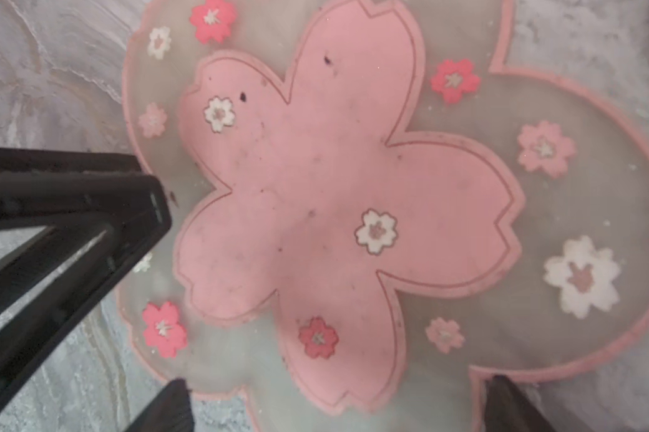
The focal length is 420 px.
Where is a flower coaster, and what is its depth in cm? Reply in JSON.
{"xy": [428, 214], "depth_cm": 10.3}
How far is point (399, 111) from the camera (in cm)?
10.5
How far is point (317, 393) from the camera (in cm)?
11.4
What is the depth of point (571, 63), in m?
0.091
